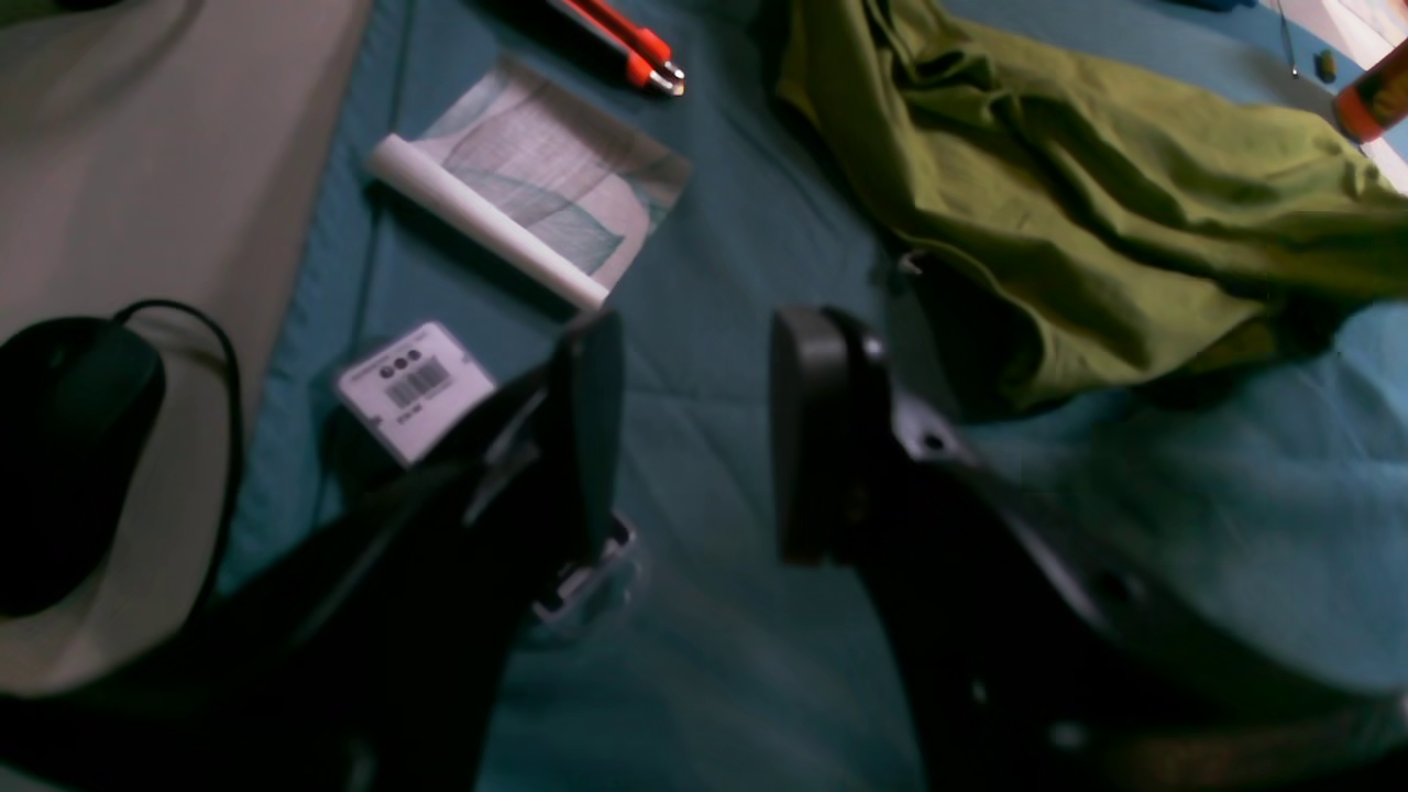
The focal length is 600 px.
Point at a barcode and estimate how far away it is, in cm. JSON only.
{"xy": [427, 377], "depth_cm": 23.8}
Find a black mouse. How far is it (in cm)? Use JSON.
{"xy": [80, 370], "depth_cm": 21.3}
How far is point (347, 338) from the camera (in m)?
0.25
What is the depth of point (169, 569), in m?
0.22
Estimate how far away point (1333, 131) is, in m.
0.47
